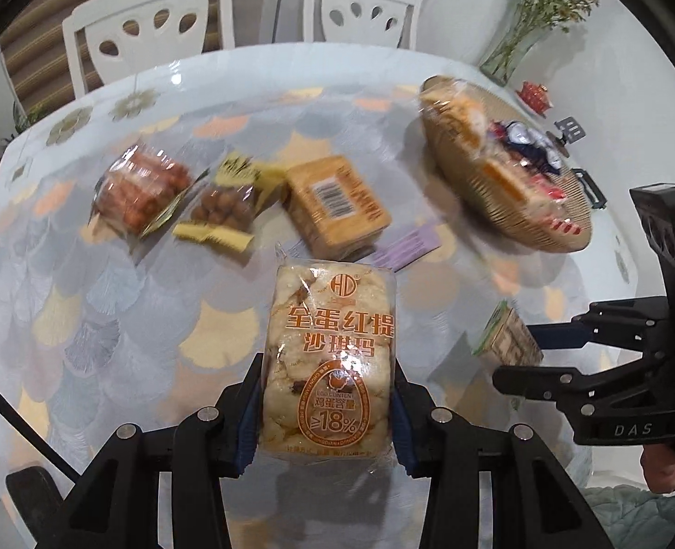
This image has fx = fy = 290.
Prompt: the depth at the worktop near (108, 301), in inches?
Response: It's about 6.3in away.

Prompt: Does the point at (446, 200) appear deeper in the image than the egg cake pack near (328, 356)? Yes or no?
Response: Yes.

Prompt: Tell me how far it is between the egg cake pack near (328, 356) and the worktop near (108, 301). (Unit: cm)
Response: That's roughly 18.2cm.

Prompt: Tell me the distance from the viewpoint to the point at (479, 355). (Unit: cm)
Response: The point at (479, 355) sits about 14.5cm away.

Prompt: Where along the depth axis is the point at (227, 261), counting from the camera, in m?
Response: Around 0.198m.

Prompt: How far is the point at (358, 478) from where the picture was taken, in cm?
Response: Maybe 15.8cm.

